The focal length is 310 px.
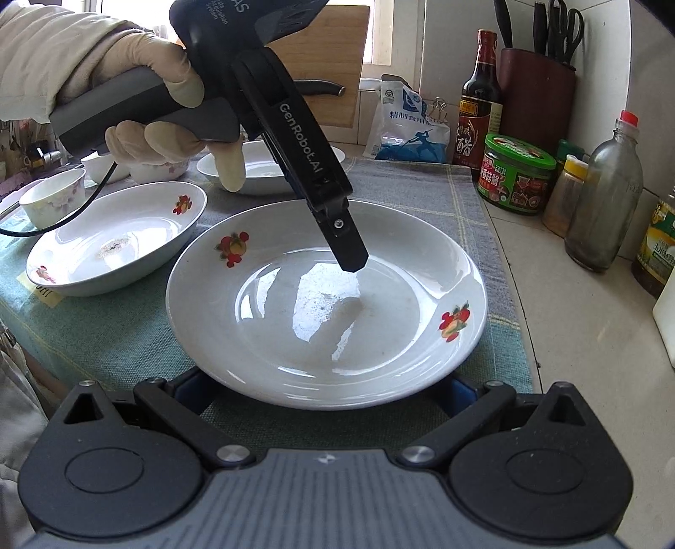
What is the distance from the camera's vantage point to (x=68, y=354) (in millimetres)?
144

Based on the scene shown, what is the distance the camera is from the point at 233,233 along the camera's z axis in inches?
7.87

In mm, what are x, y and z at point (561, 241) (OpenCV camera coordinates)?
(269, -52, 281)

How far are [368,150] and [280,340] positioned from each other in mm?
425

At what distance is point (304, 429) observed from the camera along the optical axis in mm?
124

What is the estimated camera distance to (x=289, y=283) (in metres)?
0.179

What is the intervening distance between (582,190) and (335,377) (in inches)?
12.04

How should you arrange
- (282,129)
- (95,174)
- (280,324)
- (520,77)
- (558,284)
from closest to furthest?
(282,129) → (280,324) → (558,284) → (520,77) → (95,174)

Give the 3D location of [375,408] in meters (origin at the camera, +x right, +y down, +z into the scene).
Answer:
(0.021, 0.052, 0.126)

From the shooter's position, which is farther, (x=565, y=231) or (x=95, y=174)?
(x=95, y=174)

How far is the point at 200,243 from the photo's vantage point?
18.4 cm

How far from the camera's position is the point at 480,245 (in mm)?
254

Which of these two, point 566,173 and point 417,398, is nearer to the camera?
point 417,398

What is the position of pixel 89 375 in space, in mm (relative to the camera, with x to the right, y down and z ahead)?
(-136, 51, 136)

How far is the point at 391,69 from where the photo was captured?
1.685 feet

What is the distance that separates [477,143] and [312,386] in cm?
41.6

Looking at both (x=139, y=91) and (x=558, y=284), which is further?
(x=558, y=284)

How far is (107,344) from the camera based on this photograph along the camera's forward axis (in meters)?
0.154

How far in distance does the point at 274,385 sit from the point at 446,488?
8.9 cm

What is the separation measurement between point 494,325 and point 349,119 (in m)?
0.396

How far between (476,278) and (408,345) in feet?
0.157

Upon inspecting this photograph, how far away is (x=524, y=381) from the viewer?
142mm

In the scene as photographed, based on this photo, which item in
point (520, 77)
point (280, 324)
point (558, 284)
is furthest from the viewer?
point (520, 77)
